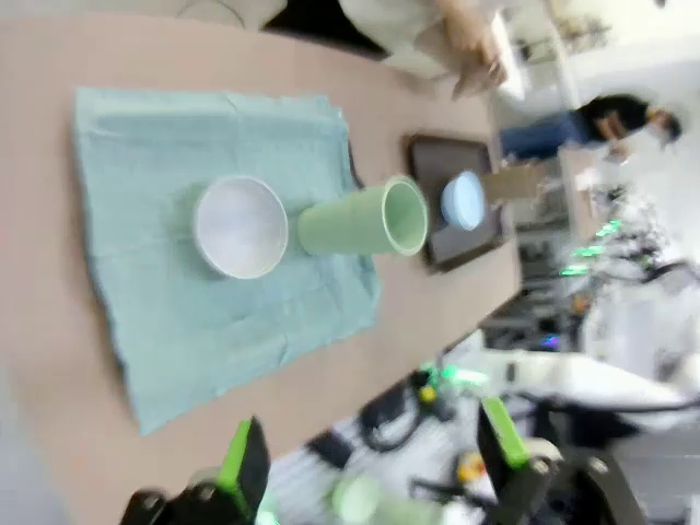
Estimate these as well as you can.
Give me the depth of the green mat at 164,306. I need it in cm. No need to be exact.

41

Would you say the surface at 461,251 lies more than 60 centimeters from where the camera is? (Y/N)

Y

how far away is the surface at 326,291 from the green mat at 164,306
I need it in cm. No need to be exact.

26

What's the camera's distance to the surface at 231,139? I need it in cm. No need to be exact.

48

Not the pixel distance, the real one: how far is the surface at 231,139 from the surface at 461,251? I need it in cm. No need to be exact.

64

I'm trying to tell which is farther from the camera, the surface at 326,291 or the surface at 70,456.

surface at 326,291

